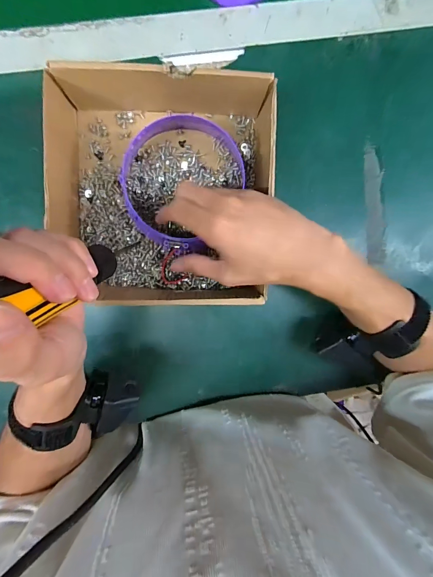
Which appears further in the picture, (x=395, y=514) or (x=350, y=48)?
(x=350, y=48)

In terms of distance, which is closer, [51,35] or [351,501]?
[351,501]

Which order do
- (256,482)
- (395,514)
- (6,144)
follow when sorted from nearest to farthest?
(395,514), (256,482), (6,144)

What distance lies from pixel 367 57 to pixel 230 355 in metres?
0.369

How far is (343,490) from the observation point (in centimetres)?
22.9

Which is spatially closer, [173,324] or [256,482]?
[256,482]

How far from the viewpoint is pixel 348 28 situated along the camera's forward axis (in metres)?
0.340

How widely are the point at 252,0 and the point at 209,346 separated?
380 millimetres

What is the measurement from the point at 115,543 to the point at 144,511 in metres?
0.027

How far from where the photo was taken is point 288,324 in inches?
14.92

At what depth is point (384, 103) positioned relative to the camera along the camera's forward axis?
35.4 cm

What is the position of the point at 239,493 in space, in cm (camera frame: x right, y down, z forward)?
(1.7, 15.6, 24.0)

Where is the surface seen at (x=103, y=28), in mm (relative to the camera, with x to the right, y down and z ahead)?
(-115, -266, 323)

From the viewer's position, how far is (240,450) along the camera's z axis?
11.05 inches

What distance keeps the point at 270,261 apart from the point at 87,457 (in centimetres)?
27.2

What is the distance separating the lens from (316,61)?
13.55 inches

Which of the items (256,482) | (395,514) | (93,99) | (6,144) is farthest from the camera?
(6,144)

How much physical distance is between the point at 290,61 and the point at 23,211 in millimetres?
335

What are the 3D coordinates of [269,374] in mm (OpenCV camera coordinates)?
(64, 104, 382)

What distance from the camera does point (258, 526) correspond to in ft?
0.699

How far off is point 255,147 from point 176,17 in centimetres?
15.3

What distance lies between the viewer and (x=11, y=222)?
0.349 meters

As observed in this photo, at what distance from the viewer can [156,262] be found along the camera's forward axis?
34.8 cm
